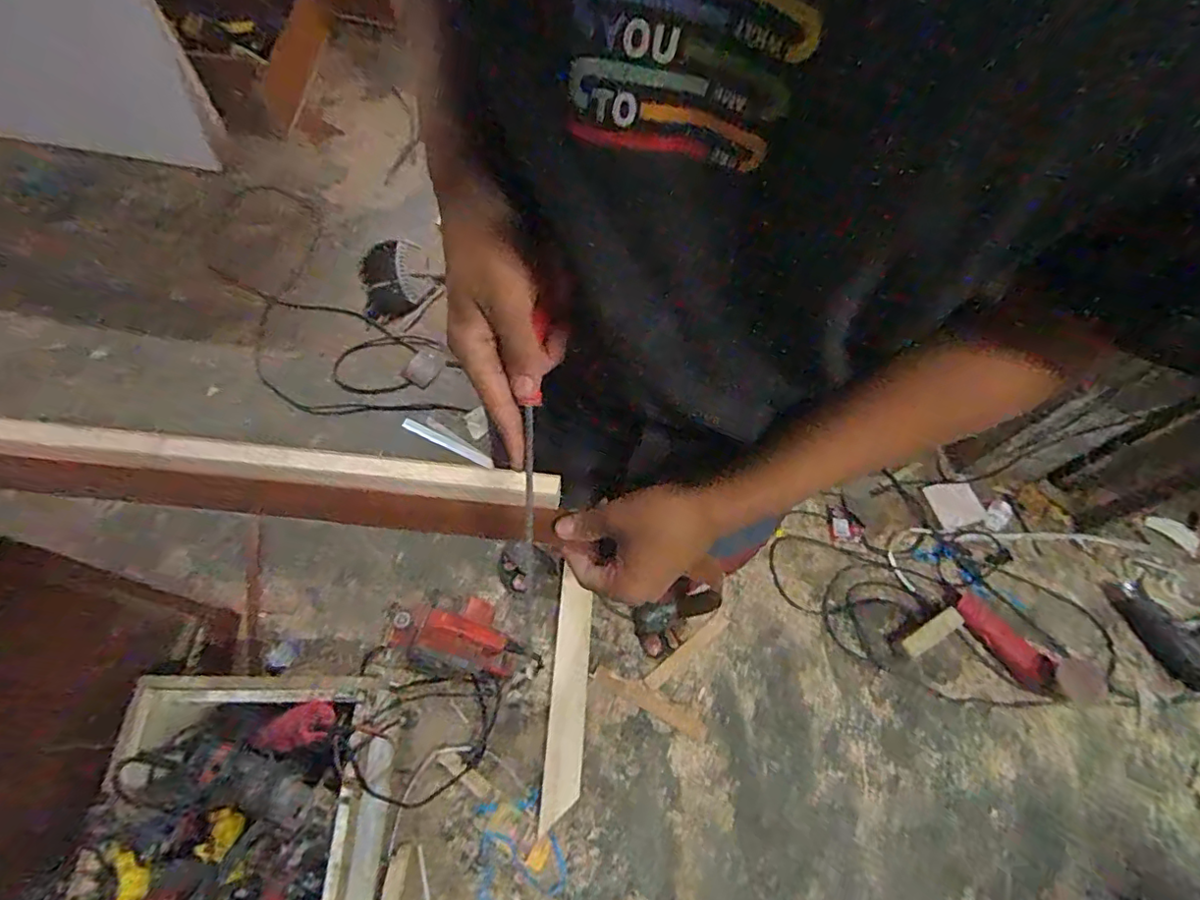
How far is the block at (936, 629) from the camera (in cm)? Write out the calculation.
Edges: (904, 653), (959, 612)
Physical span across the view ≈ 15.6 cm
Apparent span = √((959 - 904)² + (653 - 612)²) = 69 px
Focal length ≈ 570 px
Distance from the camera = focal length · physical span / apparent span = 570 · 15.6 / 69 = 128.9 cm
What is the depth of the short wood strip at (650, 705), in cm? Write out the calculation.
Edges: (595, 671), (706, 732)
Physical span across the view ≈ 26.9 cm
Apparent span = √((706 - 595)² + (732 - 671)²) = 127 px
Distance from the camera = focal length · physical span / apparent span = 570 · 26.9 / 127 = 120.7 cm
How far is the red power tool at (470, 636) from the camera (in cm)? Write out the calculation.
Edges: (391, 619), (536, 658)
Physical span across the view ≈ 31.5 cm
Apparent span = √((536 - 391)² + (658 - 619)²) = 150 px
Distance from the camera = focal length · physical span / apparent span = 570 · 31.5 / 150 = 119.7 cm
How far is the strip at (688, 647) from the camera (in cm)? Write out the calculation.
Edges: (649, 688), (726, 615)
Physical span across the view ≈ 23.4 cm
Apparent span = √((726 - 649)² + (688 - 615)²) = 106 px
Distance from the camera = focal length · physical span / apparent span = 570 · 23.4 / 106 = 125.8 cm
